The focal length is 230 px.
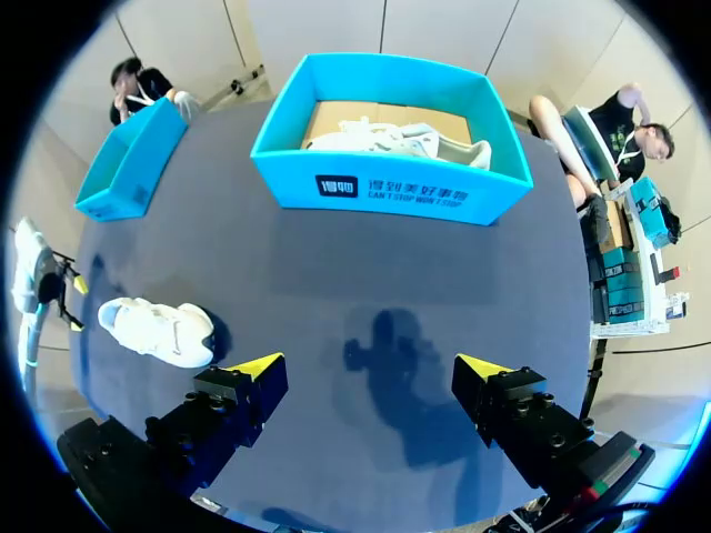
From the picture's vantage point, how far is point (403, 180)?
0.917 ft

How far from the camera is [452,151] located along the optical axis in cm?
30.9

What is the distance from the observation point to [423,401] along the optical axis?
12.35 inches

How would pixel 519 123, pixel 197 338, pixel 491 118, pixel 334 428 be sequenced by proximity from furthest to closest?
1. pixel 519 123
2. pixel 491 118
3. pixel 334 428
4. pixel 197 338

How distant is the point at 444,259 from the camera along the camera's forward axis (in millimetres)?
364

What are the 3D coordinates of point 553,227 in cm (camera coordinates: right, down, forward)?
(40.4, -10.2, 39.4)

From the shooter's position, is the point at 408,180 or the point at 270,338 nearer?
the point at 408,180

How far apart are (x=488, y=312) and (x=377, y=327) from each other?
0.185 meters

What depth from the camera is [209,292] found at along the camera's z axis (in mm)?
333

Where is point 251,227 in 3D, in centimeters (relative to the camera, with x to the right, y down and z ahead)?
(-20.5, -7.9, 36.1)

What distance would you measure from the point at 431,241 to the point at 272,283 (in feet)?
0.858

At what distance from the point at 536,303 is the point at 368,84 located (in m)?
0.557

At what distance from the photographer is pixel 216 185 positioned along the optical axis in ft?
1.239

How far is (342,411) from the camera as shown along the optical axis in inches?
12.03

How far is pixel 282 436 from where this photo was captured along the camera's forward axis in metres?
0.288

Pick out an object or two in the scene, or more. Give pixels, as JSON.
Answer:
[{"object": "shoe", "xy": [161, 329]}]

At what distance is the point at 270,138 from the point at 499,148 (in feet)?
1.194

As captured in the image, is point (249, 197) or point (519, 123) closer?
point (249, 197)
